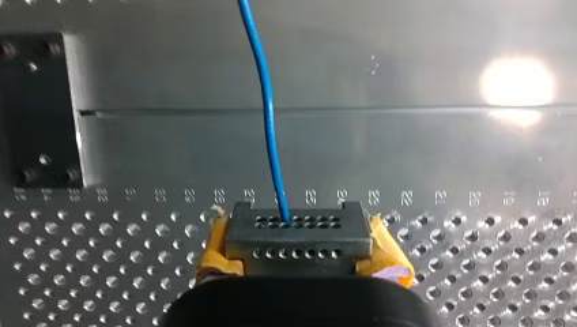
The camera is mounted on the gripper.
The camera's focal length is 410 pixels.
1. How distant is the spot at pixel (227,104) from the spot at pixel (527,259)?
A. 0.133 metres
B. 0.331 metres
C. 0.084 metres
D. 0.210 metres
D. 0.210 metres
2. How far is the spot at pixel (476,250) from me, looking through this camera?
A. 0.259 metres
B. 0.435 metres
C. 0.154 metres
A. 0.259 metres
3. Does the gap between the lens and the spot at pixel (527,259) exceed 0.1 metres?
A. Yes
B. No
A. Yes
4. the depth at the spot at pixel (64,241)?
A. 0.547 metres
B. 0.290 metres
B. 0.290 metres
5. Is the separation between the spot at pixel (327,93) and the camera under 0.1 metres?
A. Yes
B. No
B. No
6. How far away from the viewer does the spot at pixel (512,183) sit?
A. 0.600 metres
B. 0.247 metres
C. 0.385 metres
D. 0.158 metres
B. 0.247 metres
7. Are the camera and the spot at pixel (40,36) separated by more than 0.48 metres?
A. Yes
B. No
B. No
